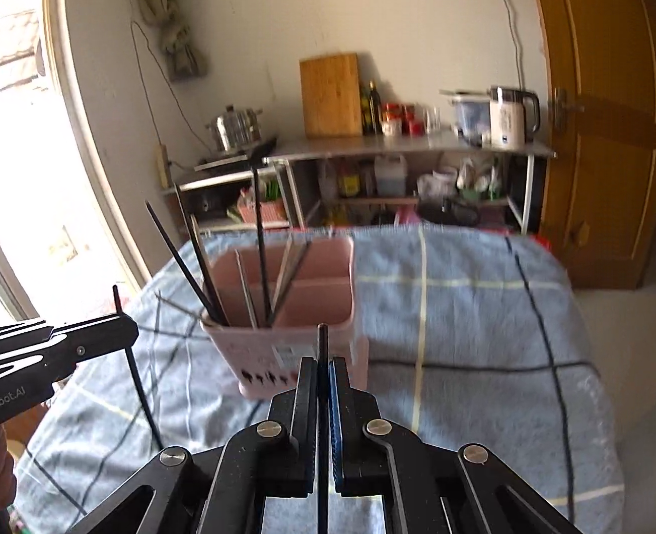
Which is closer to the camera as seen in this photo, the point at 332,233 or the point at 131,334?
the point at 131,334

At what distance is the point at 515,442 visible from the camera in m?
0.216

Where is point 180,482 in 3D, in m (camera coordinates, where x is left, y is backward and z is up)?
(0.034, -0.053, -0.049)

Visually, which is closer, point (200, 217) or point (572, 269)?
point (572, 269)

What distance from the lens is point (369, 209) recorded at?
1.672 m

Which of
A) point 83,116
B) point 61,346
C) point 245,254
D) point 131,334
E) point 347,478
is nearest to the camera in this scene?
point 347,478

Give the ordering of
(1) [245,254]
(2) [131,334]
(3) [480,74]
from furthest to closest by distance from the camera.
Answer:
(3) [480,74], (1) [245,254], (2) [131,334]

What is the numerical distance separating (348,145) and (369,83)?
421 millimetres

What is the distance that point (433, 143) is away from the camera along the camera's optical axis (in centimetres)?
112.1

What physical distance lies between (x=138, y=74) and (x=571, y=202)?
7.143 ft

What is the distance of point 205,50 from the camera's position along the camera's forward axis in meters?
1.399

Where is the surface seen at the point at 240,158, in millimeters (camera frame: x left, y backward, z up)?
(380, -1277, 483)

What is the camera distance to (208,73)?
1.489 metres

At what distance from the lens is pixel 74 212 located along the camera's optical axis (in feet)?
8.822

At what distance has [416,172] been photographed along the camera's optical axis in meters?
1.514

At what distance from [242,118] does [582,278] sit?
6.230ft

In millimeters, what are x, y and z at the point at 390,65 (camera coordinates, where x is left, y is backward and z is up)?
(-315, -1282, 1004)

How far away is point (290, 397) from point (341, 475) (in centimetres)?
3.7

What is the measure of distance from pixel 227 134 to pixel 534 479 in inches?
62.68

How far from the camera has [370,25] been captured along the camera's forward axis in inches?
46.55

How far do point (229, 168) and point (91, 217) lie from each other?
0.794 m

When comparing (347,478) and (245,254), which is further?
(245,254)

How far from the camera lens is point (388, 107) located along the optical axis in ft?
4.431
